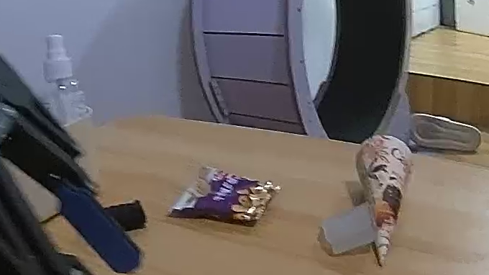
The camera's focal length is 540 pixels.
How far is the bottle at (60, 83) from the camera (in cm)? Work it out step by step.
Physical span ≈ 6.8 cm
Edge pixels: (46, 48), (75, 122)
Span in the image = √((75 - 46)² + (122 - 48)²) = 79 px
Distance from the camera = focal length · physical span / span in the image = 540 · 6.8 / 79 = 46.5 cm
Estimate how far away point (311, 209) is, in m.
0.396
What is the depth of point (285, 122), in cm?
123.3
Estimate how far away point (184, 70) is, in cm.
143.3
